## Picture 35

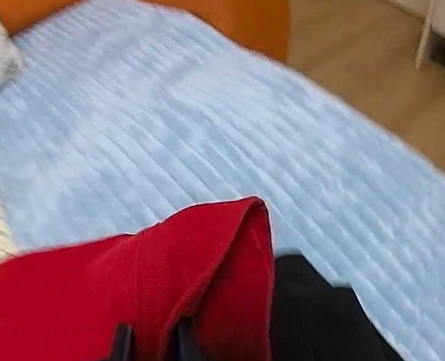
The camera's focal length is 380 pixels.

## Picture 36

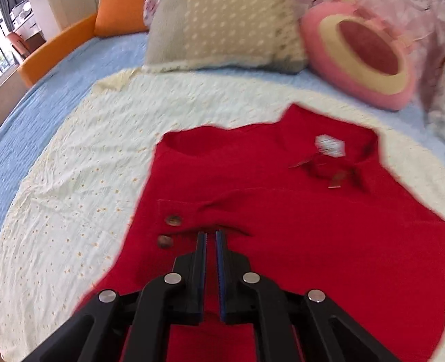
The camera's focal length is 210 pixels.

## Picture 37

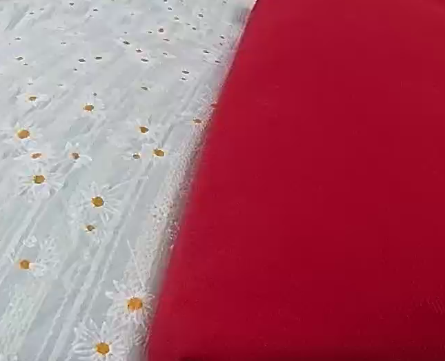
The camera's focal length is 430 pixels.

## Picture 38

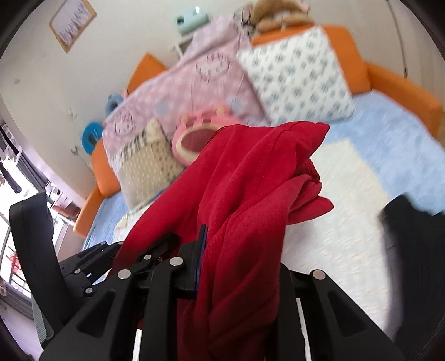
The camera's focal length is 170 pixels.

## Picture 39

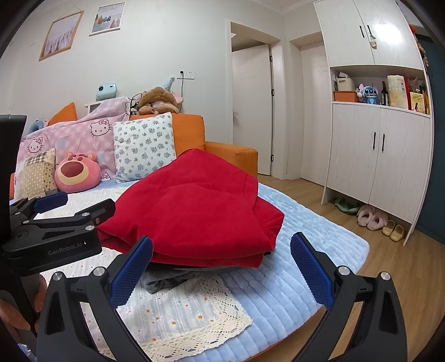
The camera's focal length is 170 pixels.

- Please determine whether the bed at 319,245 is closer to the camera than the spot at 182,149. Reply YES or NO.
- YES
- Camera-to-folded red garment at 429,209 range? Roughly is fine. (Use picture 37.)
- Depth: 10cm.
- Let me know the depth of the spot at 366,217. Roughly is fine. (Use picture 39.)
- I'd say 106cm.
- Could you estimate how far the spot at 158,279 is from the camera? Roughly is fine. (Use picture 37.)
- It's about 13cm away.
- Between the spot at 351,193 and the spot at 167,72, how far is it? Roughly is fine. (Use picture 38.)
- approx 94cm
